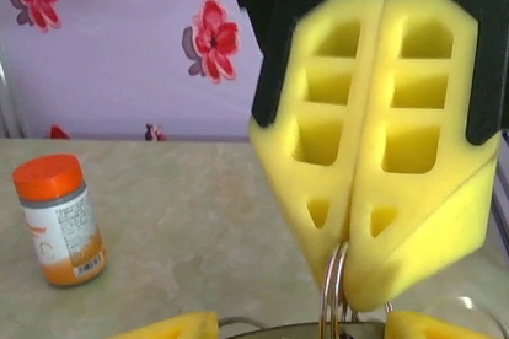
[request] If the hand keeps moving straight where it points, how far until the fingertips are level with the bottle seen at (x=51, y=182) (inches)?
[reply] ~9.9 in
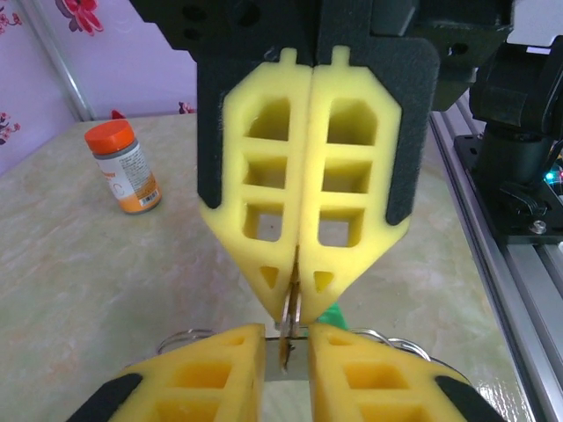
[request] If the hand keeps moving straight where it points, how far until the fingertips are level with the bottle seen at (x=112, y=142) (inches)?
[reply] ~11.8 in
